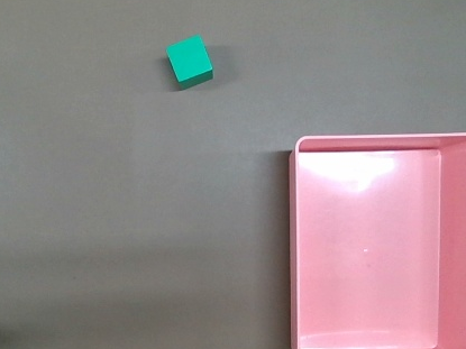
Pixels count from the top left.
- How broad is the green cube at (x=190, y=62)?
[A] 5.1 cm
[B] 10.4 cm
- A
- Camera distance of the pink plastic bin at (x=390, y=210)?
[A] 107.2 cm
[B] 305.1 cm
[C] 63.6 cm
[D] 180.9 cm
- C
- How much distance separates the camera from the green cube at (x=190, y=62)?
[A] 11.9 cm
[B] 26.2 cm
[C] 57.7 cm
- C
